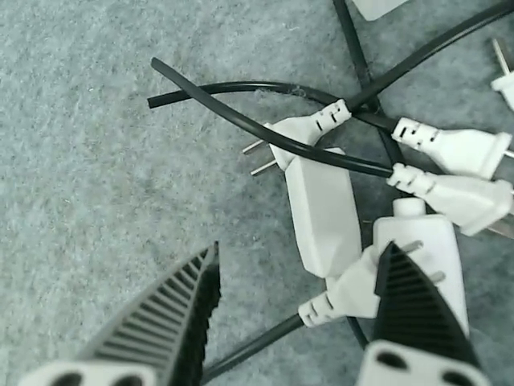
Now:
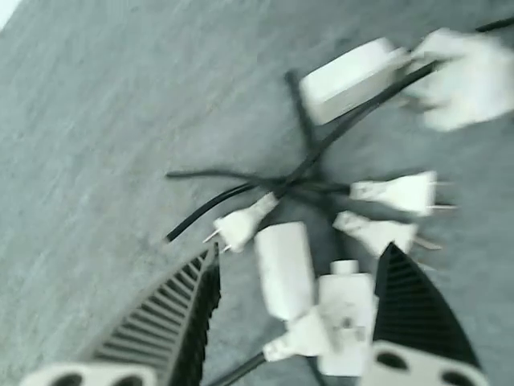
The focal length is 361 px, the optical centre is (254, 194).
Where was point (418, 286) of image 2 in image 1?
on the gripper
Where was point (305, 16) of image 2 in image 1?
out of view
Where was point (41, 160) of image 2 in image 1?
[29, 92]
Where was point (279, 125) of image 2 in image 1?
[316, 26]
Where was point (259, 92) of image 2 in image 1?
out of view
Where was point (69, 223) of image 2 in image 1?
[63, 164]
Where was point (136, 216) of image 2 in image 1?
[138, 154]
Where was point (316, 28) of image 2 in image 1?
out of view
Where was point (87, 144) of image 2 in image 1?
[78, 69]
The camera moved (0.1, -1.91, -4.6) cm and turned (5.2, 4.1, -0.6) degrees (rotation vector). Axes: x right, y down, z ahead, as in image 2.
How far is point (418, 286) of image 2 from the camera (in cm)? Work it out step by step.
Match in image 1: it moves with the camera, so can't triangulate
Depth ≈ 9.6 cm
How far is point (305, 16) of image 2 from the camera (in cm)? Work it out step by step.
Match in image 1: out of view, so can't triangulate
Depth ≈ 22.2 cm
